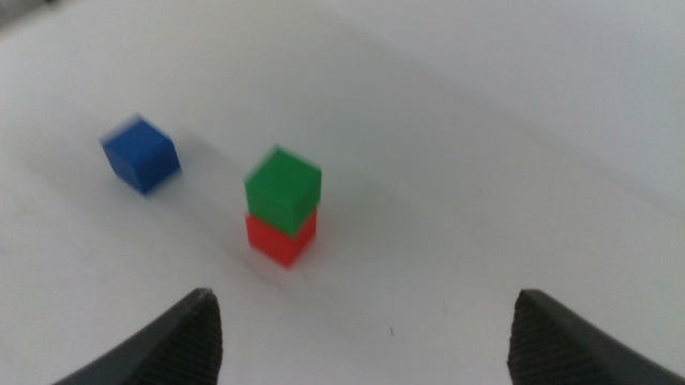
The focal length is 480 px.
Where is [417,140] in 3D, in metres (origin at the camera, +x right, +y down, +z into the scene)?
(0.100, -0.066, 0.588)

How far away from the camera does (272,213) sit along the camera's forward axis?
418 mm

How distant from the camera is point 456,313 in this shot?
0.459m

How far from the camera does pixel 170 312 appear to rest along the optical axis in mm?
99

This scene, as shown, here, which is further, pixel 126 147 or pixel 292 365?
pixel 126 147

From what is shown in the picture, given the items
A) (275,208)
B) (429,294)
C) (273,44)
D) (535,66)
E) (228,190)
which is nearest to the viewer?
(275,208)

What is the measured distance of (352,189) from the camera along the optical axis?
21.11 inches

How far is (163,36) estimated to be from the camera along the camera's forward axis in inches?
26.07

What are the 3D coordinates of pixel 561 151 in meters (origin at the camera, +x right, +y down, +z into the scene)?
(0.277, -0.054, 0.596)

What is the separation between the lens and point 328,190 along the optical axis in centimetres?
53.3

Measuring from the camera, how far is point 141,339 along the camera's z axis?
0.088 meters

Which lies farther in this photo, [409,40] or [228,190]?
[409,40]

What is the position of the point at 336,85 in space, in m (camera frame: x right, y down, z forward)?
(0.002, -0.145, 0.635)

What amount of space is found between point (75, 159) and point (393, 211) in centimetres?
35.0

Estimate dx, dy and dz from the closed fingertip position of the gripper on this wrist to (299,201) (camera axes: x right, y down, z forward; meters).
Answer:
(-0.038, -0.027, 0.284)

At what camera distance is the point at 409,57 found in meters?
0.672

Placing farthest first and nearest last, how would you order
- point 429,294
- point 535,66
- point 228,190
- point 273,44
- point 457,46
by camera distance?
point 273,44, point 457,46, point 535,66, point 228,190, point 429,294

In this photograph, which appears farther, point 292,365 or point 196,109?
point 196,109

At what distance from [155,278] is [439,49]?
1.461ft

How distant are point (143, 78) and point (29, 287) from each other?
0.952 feet

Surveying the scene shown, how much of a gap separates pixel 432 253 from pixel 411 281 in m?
0.041

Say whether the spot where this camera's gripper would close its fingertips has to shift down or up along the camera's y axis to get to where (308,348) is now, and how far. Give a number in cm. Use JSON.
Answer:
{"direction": "down", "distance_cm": 10.4}

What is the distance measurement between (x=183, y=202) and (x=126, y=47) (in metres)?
0.271

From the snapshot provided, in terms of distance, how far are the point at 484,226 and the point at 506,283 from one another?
6.8 centimetres

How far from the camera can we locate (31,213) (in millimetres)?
486

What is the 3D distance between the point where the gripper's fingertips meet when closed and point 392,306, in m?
0.350

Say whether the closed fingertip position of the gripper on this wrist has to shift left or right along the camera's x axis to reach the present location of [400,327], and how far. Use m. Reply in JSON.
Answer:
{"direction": "right", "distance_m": 0.053}
